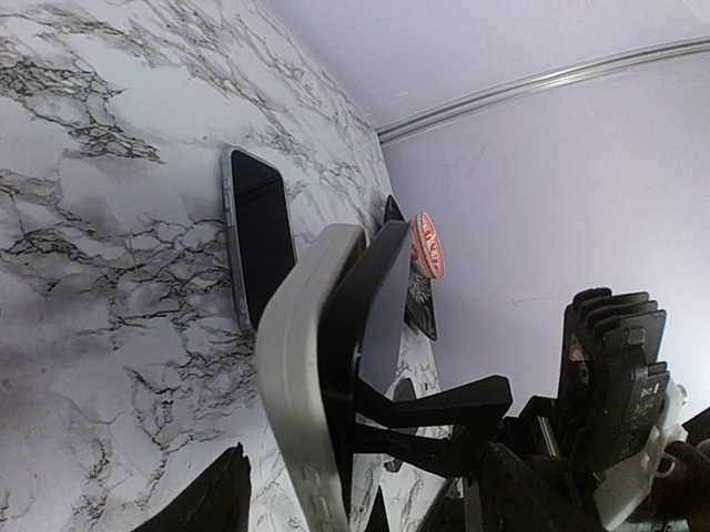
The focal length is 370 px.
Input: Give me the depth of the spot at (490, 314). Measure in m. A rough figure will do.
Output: 0.72 meters
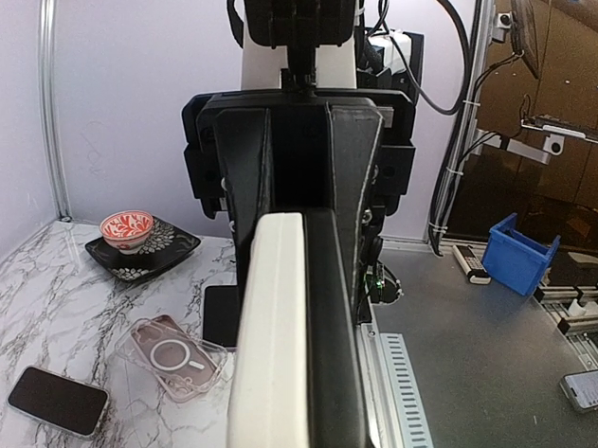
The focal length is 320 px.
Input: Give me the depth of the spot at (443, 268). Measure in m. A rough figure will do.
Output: 0.67 meters
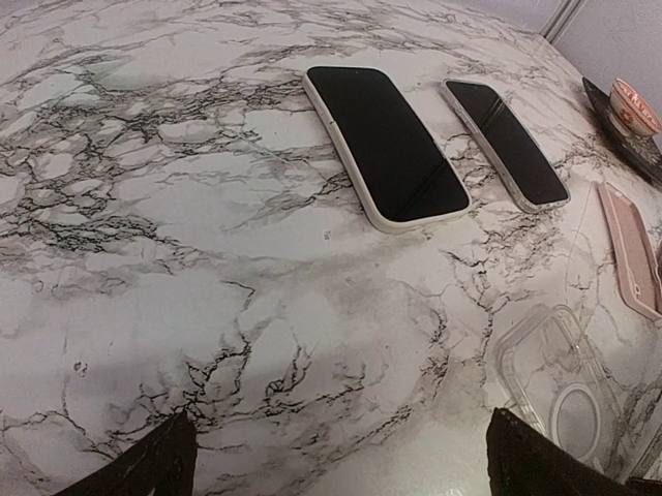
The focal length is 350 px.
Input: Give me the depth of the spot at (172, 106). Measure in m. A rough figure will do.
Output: 0.21 meters
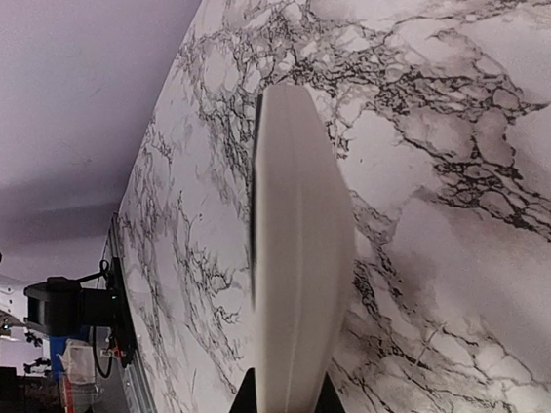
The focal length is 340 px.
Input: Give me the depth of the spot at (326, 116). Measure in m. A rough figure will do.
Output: 0.20 meters
